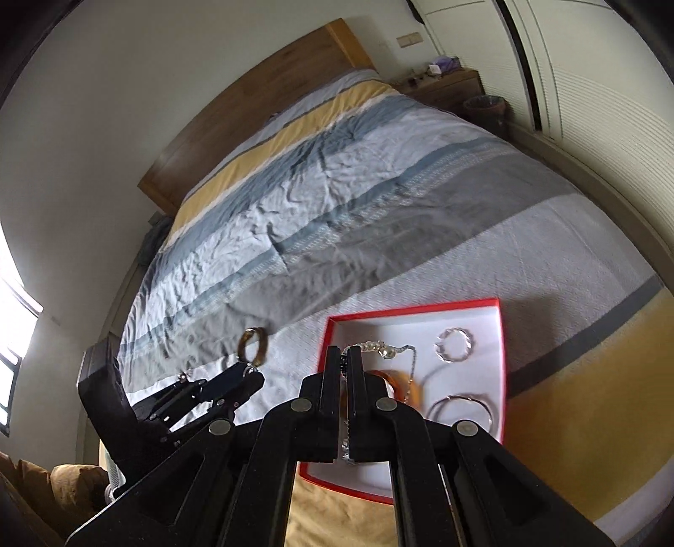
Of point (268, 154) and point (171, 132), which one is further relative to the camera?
point (171, 132)

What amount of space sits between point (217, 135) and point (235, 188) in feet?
2.114

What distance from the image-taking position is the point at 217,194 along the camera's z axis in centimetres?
121.3

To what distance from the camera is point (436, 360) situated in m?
0.260

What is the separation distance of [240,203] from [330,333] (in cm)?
82.7

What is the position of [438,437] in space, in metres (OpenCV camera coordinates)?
(0.030, 0.048, 0.069)

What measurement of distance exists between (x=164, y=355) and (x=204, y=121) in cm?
148.7

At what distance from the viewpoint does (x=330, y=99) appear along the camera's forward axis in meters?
1.044

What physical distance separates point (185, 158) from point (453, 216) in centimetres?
184.0

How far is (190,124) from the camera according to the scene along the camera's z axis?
125.3 cm

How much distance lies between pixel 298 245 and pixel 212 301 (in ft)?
0.963

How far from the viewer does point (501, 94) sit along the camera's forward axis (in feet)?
2.943

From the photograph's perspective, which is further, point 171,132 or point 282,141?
point 171,132

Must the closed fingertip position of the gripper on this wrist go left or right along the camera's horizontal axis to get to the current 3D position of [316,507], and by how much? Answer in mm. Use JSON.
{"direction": "left", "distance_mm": 32}

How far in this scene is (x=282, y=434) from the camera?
6.5cm

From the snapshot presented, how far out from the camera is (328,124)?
1.011m

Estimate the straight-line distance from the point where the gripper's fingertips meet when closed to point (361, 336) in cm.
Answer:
19.8

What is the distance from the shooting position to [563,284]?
216mm

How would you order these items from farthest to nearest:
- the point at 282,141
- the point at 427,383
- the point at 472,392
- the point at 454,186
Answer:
the point at 282,141
the point at 454,186
the point at 427,383
the point at 472,392

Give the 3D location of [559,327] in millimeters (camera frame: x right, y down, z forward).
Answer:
(225, 43, 198)

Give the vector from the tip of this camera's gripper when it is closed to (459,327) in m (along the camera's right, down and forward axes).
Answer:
(0.127, 0.008, 0.134)

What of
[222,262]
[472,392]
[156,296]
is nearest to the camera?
[472,392]

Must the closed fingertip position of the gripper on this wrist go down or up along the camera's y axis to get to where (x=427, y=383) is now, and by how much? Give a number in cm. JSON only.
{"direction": "down", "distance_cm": 6.7}

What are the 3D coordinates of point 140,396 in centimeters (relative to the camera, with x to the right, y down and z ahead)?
(-64.0, 34.8, 58.0)

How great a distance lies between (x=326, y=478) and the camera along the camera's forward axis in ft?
0.795

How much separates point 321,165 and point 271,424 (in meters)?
0.781

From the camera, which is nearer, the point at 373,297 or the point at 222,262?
the point at 373,297
